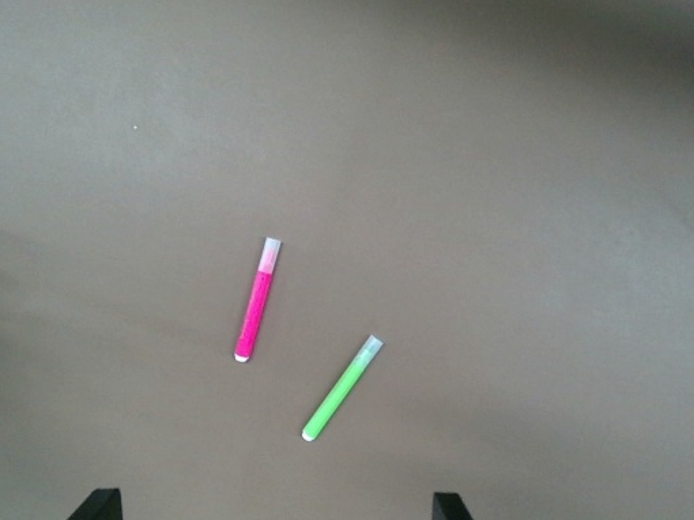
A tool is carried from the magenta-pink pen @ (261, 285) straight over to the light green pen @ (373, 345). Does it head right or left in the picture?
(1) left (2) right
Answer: (2) right
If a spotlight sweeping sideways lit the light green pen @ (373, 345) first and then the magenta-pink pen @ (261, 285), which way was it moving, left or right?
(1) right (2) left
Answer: (2) left
